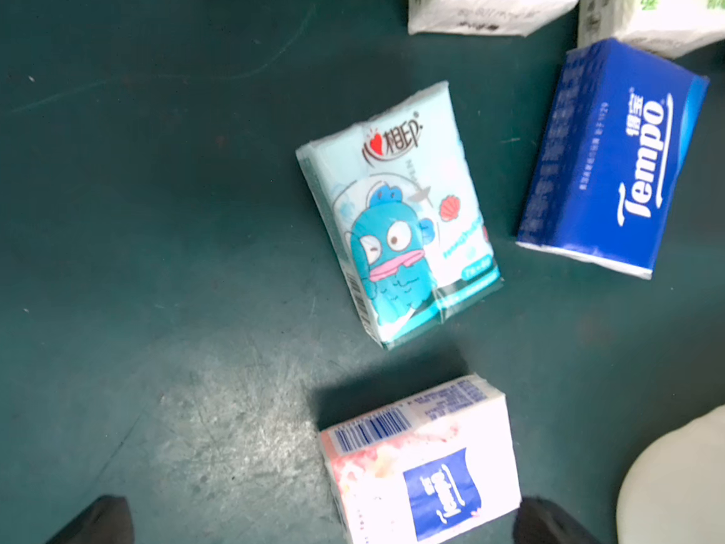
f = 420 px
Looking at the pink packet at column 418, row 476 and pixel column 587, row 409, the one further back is pixel column 587, row 409.
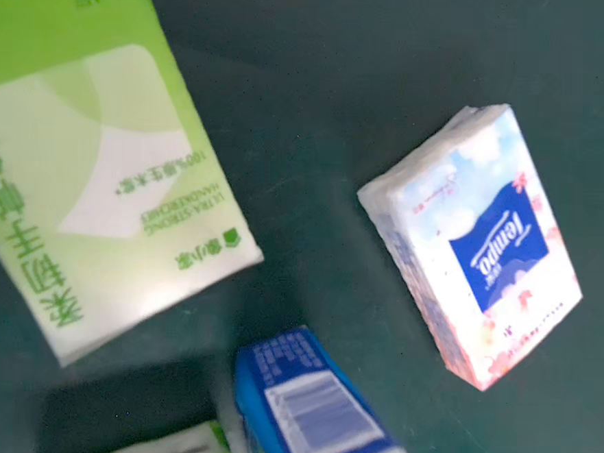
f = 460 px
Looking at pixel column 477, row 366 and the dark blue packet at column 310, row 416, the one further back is pixel column 477, row 366.
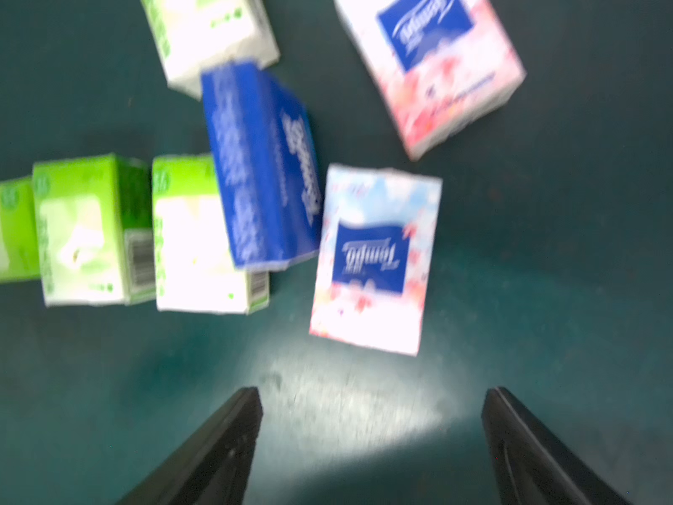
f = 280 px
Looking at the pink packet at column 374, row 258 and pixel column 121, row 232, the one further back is pixel column 121, row 232.
